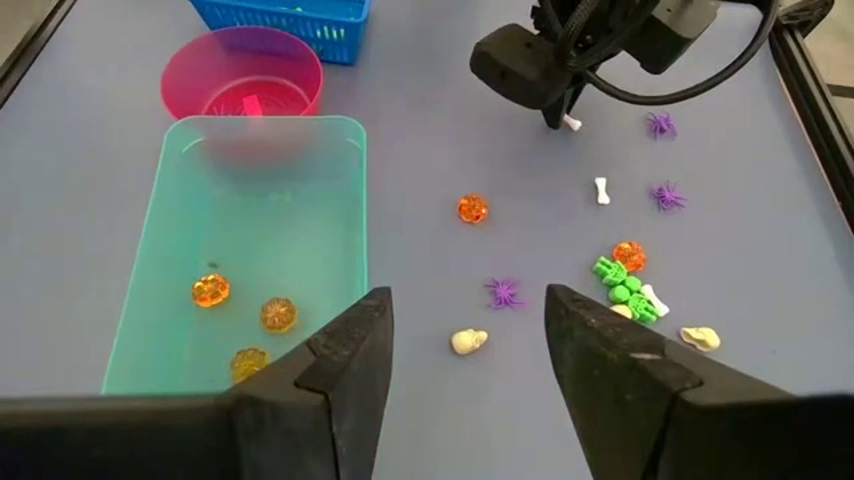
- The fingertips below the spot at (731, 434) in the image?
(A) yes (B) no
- (B)
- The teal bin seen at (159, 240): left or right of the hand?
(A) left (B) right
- (A)
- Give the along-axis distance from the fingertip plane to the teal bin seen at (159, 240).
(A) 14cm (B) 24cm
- (A)
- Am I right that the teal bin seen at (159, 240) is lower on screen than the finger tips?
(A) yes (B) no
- (B)
